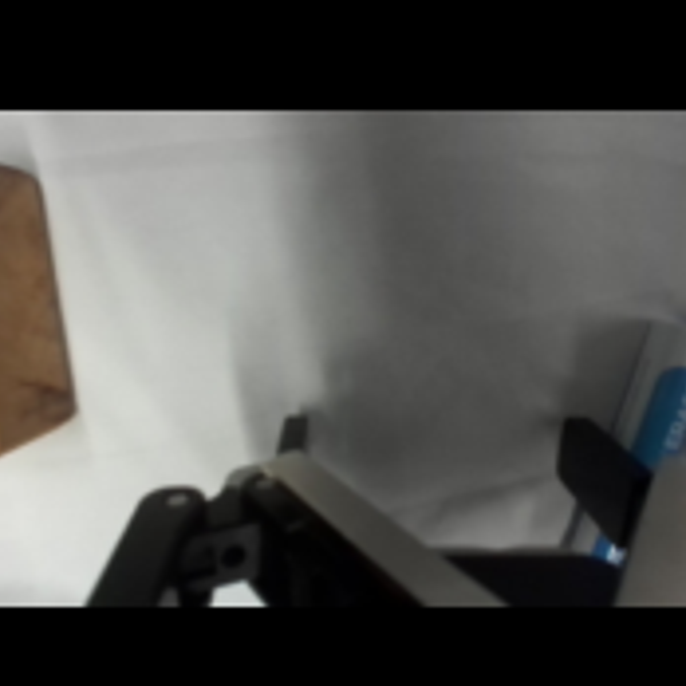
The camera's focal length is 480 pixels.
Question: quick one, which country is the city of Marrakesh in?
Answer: Morocco

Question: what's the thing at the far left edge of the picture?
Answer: It's a brown, wooden-looking object with angled corners, only partly in view.

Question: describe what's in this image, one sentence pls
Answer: A robot gripper with dark fingers is over a white cloth surface, with a brown wooden-looking object at the left edge and a blue and grey item partly visible at the right.

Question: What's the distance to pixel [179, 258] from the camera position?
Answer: 0.157 m.

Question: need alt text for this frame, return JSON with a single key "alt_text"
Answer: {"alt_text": "Wrist camera view of a black and grey gripper above a white cloth, with partly visible objects at the left and right edges"}

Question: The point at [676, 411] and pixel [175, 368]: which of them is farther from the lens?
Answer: Pixel [175, 368].

